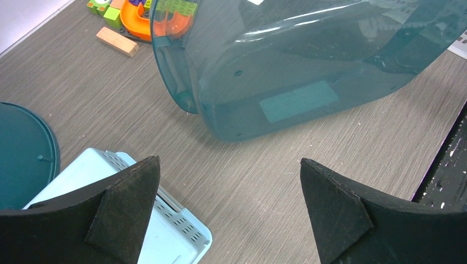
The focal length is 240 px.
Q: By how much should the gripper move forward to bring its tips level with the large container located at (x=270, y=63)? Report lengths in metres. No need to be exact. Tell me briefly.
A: Still 0.10 m.
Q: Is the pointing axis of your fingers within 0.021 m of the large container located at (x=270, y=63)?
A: No
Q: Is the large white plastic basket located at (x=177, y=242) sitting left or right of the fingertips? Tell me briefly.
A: Left, judging by the image.
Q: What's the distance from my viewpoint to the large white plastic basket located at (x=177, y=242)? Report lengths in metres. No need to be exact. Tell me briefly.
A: Close to 0.27 m.
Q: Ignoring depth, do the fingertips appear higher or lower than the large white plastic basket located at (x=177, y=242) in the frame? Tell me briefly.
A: The fingertips are higher in the frame.
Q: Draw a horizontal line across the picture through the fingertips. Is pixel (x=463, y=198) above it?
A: No.
